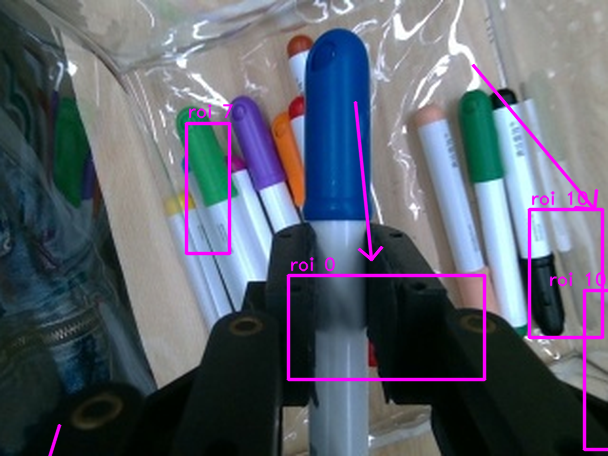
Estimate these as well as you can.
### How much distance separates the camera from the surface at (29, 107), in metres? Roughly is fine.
The camera sees the surface at (29, 107) at a depth of 0.23m.

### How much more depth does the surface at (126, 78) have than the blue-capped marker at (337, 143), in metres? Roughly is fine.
The surface at (126, 78) is farther from the camera than the blue-capped marker at (337, 143) by 0.10m.

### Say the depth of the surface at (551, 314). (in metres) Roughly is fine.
The depth of the surface at (551, 314) is 0.22m.

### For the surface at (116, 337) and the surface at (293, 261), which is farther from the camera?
Out of the surface at (116, 337) and the surface at (293, 261), the one further from the camera is the surface at (116, 337).

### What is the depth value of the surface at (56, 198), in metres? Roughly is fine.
The surface at (56, 198) has a depth from the camera of 0.24m.

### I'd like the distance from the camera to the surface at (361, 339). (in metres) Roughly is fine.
The camera's distance to the surface at (361, 339) comes out to 0.11m.

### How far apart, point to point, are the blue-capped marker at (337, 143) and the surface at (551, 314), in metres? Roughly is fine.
As the crow flies, the blue-capped marker at (337, 143) to the surface at (551, 314) is 0.18m.

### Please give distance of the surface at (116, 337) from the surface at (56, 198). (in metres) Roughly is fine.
A straight line from the surface at (116, 337) to the surface at (56, 198) would be 0.09m long.

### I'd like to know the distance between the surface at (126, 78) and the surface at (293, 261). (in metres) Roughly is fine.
From the surface at (126, 78) to the surface at (293, 261) it is 0.17m.

